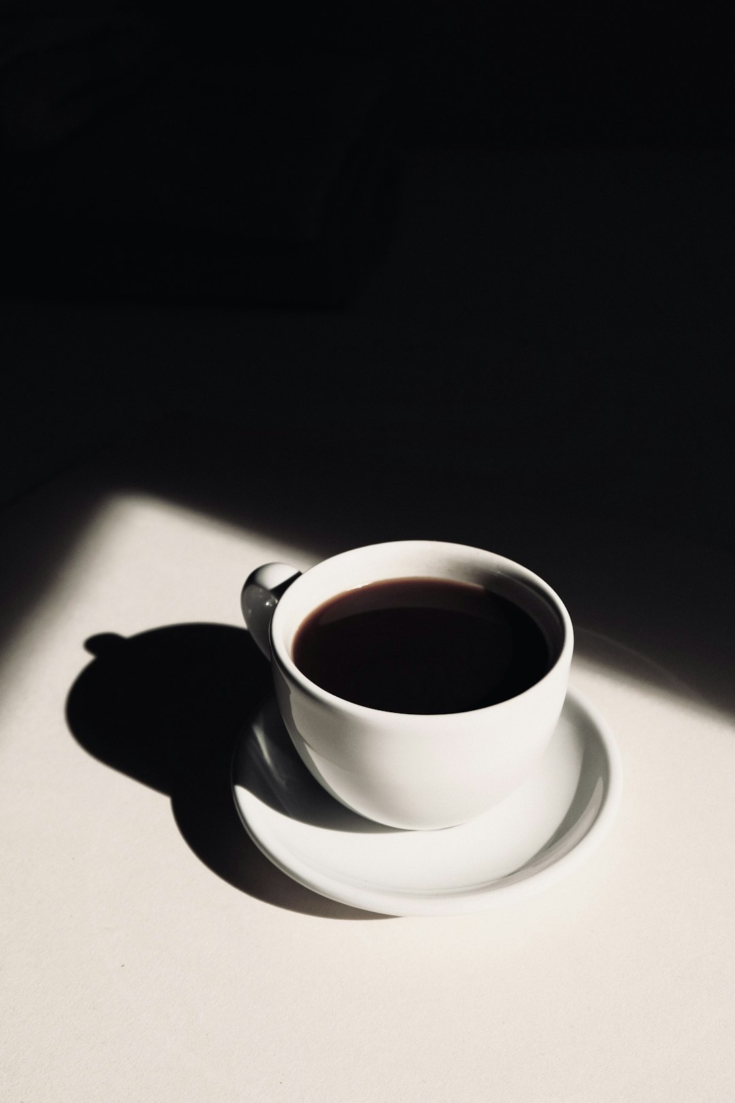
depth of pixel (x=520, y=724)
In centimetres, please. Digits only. 51
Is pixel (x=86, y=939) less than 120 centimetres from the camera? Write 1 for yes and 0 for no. 1
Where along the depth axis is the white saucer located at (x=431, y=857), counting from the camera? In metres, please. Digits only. 0.54
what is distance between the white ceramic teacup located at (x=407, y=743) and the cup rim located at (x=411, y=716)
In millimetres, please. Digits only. 10
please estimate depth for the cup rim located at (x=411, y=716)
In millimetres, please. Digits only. 500
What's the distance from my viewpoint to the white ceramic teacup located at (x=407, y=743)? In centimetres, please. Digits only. 50
